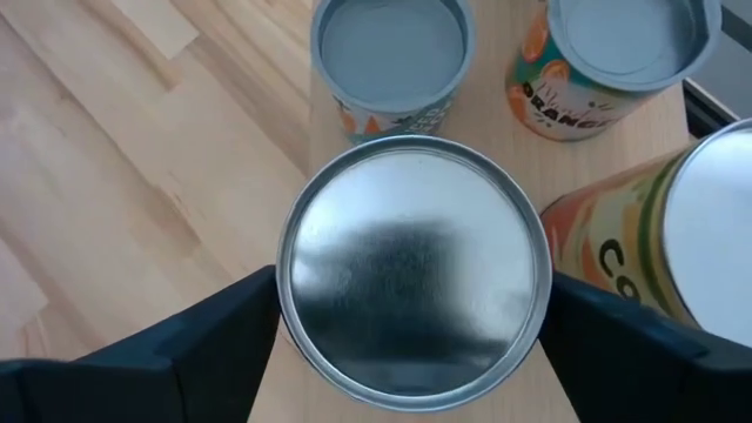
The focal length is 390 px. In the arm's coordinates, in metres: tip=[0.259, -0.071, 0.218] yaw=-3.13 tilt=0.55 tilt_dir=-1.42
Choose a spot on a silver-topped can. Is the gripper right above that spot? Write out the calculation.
Silver-topped can: at (414, 262)
Going straight down, the gripper lands at: (410, 278)
Error right in the image ≈ 0.001 m
Error up in the image ≈ 0.004 m
Image right, in the arm's axes = (cos(yaw), sin(yaw)) = (cos(-3.13), sin(-3.13)) = (-1.000, -0.012)
Image up, in the arm's axes = (-sin(yaw), cos(yaw)) = (0.012, -1.000)
Move = error right × image right + error up × image up = 0.001 × (-1.000, -0.012) + 0.004 × (0.012, -1.000) = (-0.001, -0.004) m
New position = tip + move = (0.259, -0.071) + (-0.001, -0.004) = (0.258, -0.075) m
Length of the move = √((-0.001)² + (-0.004)²) = 0.004 m
Lined up (within 0.02 m)? 0.004 < 0.02, so yes
